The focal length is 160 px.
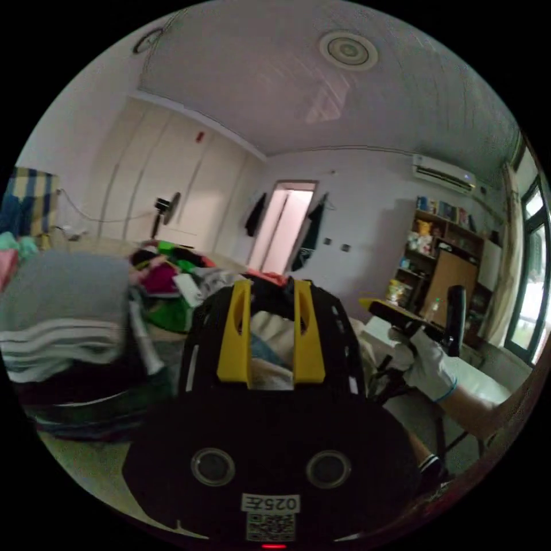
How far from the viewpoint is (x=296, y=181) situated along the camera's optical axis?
2384 millimetres

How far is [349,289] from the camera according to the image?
1893mm

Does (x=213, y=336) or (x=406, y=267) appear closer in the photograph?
(x=213, y=336)

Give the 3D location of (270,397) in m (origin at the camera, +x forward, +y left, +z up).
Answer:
(0.048, 0.002, -0.041)

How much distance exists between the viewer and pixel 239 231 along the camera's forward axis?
3.170 meters

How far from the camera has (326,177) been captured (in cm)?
206.6

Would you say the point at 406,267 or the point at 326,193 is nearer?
the point at 406,267

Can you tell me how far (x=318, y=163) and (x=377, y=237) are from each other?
1.541 m

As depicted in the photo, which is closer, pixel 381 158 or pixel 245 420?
pixel 245 420

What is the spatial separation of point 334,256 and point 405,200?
1178 mm

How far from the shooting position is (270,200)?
270.1 cm

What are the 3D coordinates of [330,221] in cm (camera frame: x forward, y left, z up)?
(204.6, -73.2, 81.6)

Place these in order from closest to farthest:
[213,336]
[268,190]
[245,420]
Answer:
[245,420] → [213,336] → [268,190]

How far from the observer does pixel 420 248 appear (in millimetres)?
1245

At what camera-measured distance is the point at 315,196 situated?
7.132 ft

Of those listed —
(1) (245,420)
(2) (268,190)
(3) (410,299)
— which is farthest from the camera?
(2) (268,190)

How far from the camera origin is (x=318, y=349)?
71 millimetres

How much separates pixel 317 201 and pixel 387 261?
129.5cm

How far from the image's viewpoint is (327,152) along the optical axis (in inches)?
80.41

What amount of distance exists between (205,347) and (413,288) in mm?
1962

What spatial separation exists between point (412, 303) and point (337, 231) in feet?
4.201

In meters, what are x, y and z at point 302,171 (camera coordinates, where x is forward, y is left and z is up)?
(2.314, -0.424, 1.822)

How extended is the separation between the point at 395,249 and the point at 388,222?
33.6 centimetres
